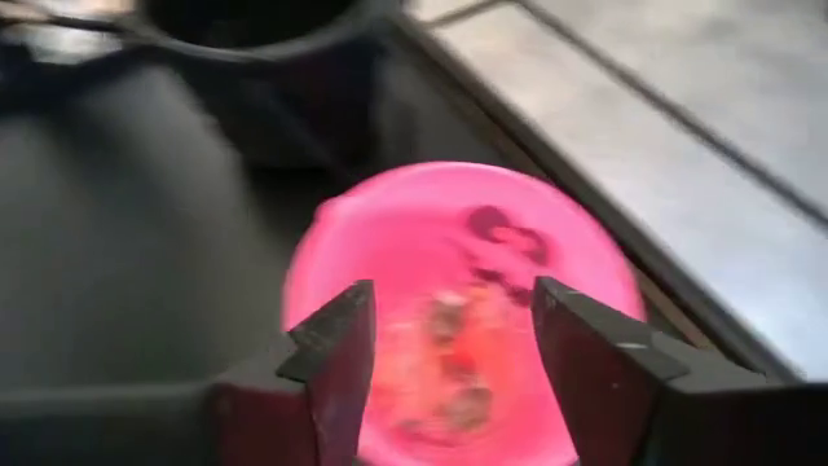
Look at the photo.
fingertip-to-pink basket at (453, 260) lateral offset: 1.6 centimetres right
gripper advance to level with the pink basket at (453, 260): 15.4 centimetres
